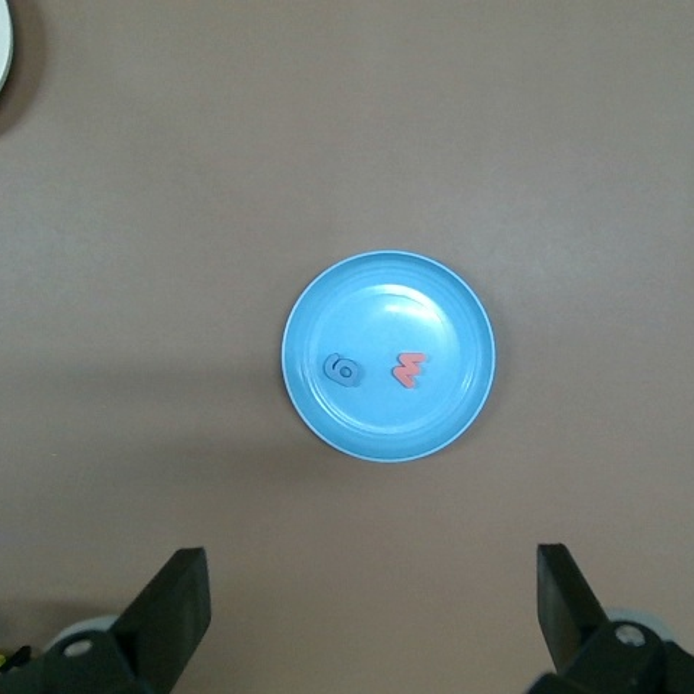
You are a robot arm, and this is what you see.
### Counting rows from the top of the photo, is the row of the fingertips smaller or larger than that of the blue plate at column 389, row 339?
larger

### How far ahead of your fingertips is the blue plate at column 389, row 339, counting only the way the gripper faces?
about 375 millimetres

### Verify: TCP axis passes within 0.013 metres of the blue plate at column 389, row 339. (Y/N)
N

